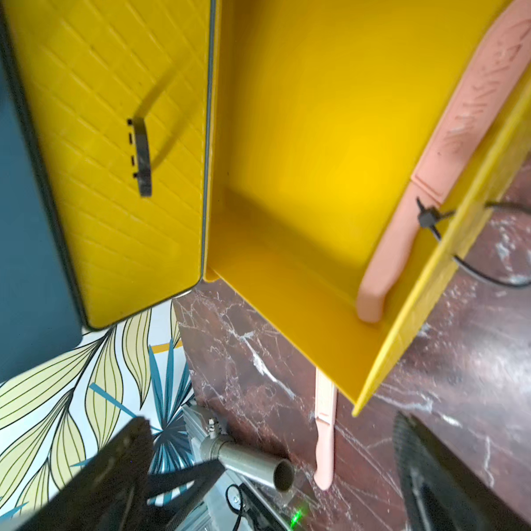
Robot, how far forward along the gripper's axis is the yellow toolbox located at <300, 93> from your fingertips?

Looks like 15 cm.

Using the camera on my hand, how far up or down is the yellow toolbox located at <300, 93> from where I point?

Looks like 9 cm up.

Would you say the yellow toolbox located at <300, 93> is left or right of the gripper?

My answer: right.

